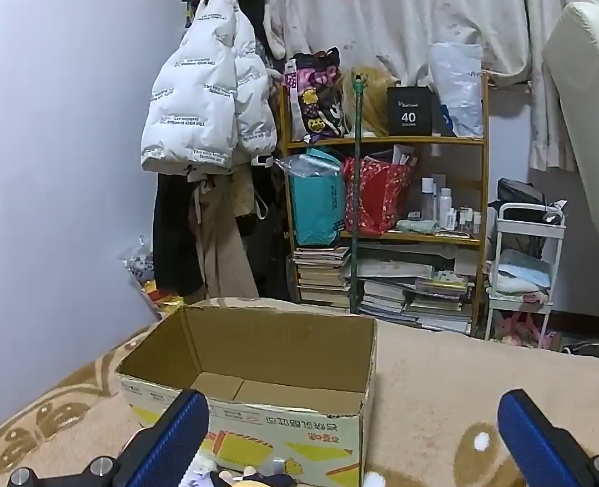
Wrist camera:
How much is the distance from pixel [337, 455] to pixel [164, 380], in mm? A rough figure will do. Spell it out.
Answer:
Two hundred thirty-one millimetres
How much is the distance from pixel [316, 235] to pixel [597, 132], in mm? A rough figure will do. Spell it out.
Answer:
Nine hundred twenty-seven millimetres
How much is the distance from pixel [80, 140] to pixel [147, 437], in mm? A rough figure will do. Spell it out.
Answer:
One thousand three hundred fifty-five millimetres
Say the depth of pixel [337, 455]. In mm, please. A rough figure will do. Spell it out.
Answer:
Two hundred thirty-eight millimetres
Report the depth value at pixel [597, 132]. In mm, please. A rough figure will do. Spell it out.
Answer:
Five hundred fifty-six millimetres
